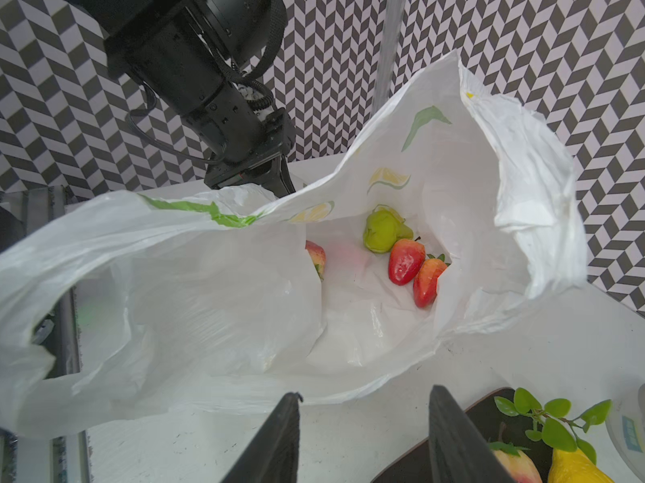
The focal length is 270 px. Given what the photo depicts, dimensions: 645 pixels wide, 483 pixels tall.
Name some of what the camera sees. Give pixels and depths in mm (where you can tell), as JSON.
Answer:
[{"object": "green fruit", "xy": [383, 230], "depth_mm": 420}, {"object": "half-hidden pink-red fruit", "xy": [316, 254]}, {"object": "plastic bag", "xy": [192, 293]}]

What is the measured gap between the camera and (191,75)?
226 millimetres

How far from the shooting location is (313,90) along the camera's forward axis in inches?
26.45

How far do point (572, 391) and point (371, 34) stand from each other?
2.527ft

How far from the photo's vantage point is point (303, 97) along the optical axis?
66.7cm

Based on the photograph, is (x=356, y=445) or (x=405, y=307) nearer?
(x=356, y=445)

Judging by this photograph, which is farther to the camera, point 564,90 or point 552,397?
point 564,90

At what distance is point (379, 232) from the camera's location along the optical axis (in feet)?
1.388

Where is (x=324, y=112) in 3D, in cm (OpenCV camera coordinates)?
(0.8, -32.3, 72.2)

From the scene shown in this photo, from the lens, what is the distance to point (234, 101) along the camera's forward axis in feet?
0.823

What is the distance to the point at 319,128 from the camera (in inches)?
29.13

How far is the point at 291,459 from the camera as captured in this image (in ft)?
0.264

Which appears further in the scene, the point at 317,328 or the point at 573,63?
the point at 573,63

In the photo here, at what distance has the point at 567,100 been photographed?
43.4 cm

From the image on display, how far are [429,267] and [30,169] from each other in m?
0.649

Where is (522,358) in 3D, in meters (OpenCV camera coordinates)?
(0.270, 0.148, 0.348)

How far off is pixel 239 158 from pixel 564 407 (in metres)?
0.389

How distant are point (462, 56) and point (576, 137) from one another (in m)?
0.266
